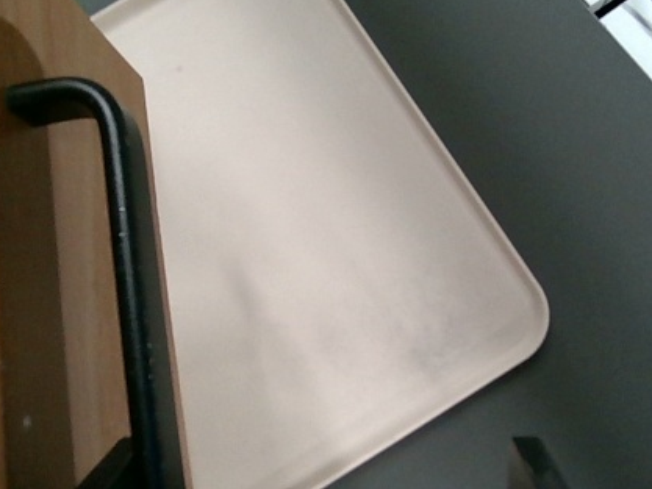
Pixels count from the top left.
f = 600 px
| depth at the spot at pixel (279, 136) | 44.5 cm |
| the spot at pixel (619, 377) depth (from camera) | 38.6 cm |
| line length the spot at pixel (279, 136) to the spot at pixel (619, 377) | 28.9 cm |
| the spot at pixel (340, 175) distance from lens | 43.4 cm |
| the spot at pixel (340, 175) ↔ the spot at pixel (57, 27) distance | 25.4 cm |
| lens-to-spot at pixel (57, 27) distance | 20.1 cm |
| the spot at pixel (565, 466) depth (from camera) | 38.0 cm |
